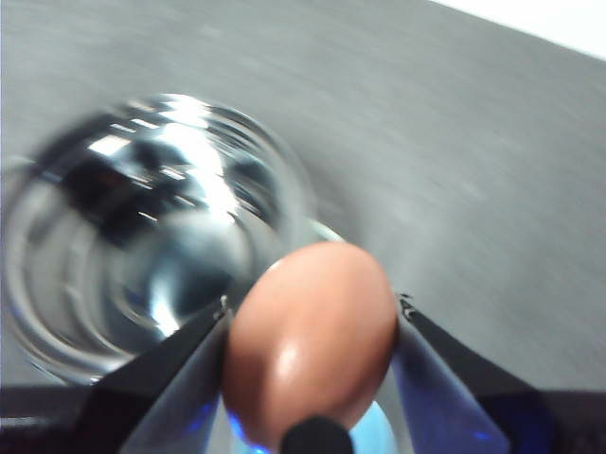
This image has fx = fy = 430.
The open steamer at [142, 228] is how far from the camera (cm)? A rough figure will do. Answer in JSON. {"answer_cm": 41}
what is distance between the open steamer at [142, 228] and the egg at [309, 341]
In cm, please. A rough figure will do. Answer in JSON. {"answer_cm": 35}
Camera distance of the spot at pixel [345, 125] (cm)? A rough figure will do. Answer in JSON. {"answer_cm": 52}
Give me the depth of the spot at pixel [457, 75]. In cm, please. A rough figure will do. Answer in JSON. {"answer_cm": 55}
